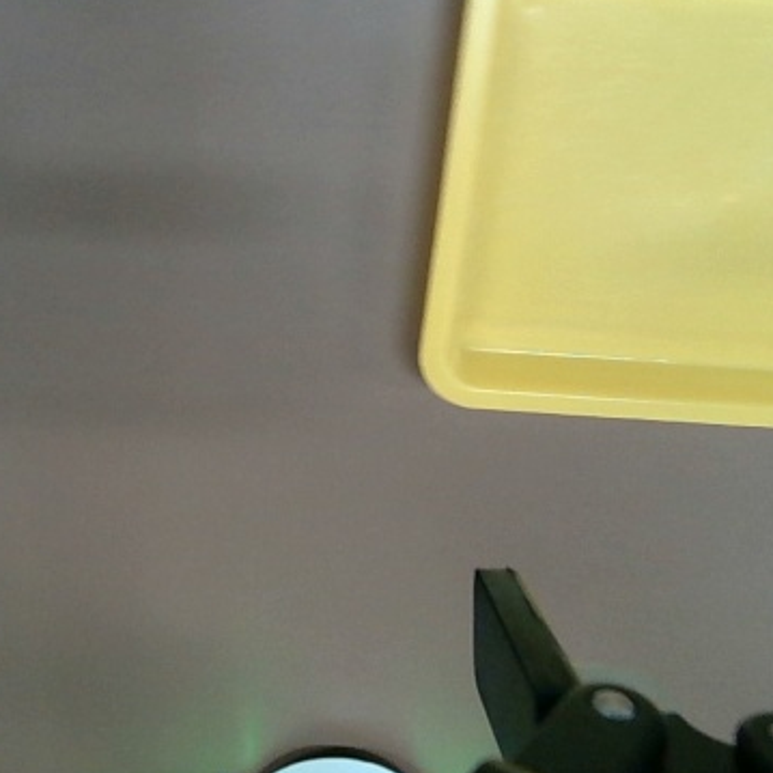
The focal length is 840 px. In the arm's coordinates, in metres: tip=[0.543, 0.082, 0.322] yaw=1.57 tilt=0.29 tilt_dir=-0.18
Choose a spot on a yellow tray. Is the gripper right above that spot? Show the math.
Yellow tray: pixel (703, 214)
Going straight down, the gripper lands at: (290, 161)
Error right in the image ≈ 0.232 m
Error up in the image ≈ -0.029 m
Image right, in the arm's axes = (cos(yaw), sin(yaw)) = (cos(1.57), sin(1.57)) = (0.001, 1.000)
Image up, in the arm's axes = (-sin(yaw), cos(yaw)) = (-1.000, 0.001)
Move = error right × image right + error up × image up = 0.232 × (0.001, 1.000) + (-0.029) × (-1.000, 0.001) = (0.029, 0.232) m
New position = tip + move = (0.543, 0.082) + (0.029, 0.232) = (0.572, 0.314) m
Length of the move = √(0.029² + 0.232²) = 0.234 m
Lined up (within 0.02 m)? 0.234 ≥ 0.02, so no
